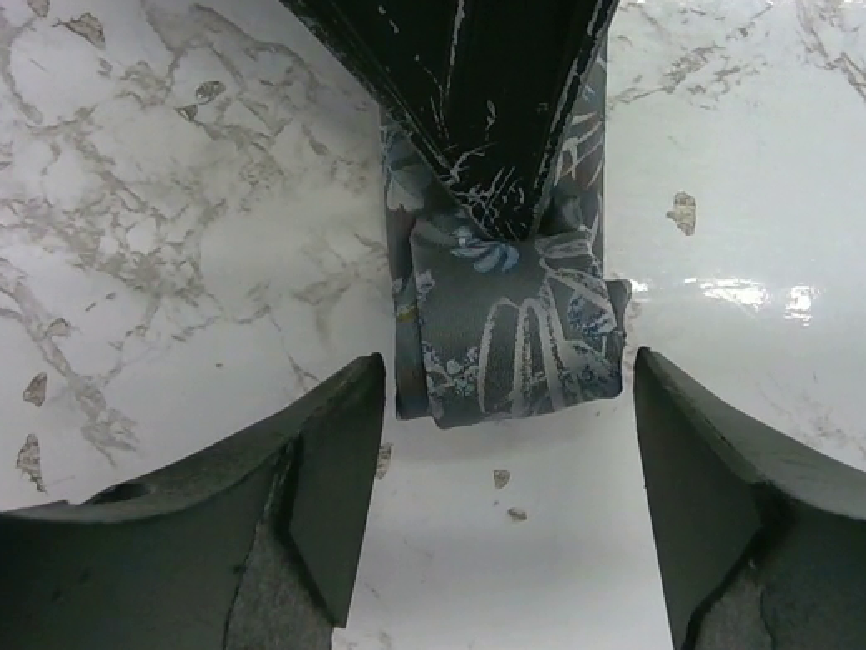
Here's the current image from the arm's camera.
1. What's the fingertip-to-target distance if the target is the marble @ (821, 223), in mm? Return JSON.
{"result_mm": 91}
